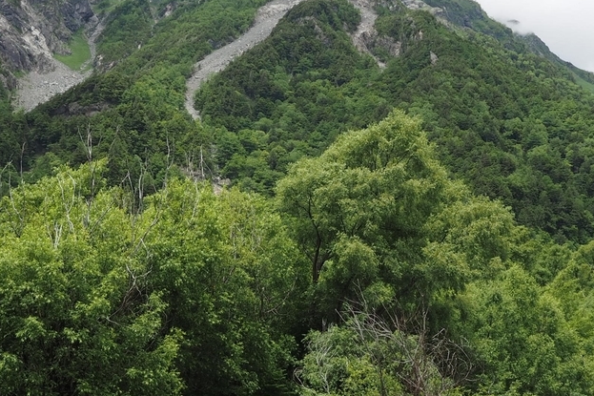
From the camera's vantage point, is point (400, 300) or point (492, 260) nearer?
point (400, 300)

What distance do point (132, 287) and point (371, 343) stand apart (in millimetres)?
8923

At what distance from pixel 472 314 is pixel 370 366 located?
44.5ft

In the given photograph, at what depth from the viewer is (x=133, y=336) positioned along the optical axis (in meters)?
22.7

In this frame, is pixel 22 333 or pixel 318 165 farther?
pixel 318 165

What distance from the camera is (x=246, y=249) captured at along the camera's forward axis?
105 ft

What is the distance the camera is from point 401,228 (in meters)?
32.1

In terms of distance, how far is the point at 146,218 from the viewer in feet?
102

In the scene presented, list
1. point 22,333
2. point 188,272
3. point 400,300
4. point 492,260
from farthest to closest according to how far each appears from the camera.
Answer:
point 492,260
point 400,300
point 188,272
point 22,333

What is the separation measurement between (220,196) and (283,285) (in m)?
10.9

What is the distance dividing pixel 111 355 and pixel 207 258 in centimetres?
605

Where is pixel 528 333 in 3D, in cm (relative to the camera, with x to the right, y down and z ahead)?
(1264, 738, 3544)

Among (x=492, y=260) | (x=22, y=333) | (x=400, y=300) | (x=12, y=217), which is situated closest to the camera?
(x=22, y=333)

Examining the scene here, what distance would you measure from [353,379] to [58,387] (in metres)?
9.94

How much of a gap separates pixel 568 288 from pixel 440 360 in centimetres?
4284

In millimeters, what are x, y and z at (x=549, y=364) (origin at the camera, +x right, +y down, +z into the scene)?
(13282, 8717, 34018)

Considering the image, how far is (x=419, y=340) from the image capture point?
2349cm

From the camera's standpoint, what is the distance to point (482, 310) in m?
36.9

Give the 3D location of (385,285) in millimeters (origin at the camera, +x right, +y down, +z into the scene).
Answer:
(3956, 3908, 29332)

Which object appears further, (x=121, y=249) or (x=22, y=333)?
(x=121, y=249)

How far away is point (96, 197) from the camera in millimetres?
39433

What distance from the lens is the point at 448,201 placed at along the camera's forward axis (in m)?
35.5

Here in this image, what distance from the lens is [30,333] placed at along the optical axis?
21035 mm
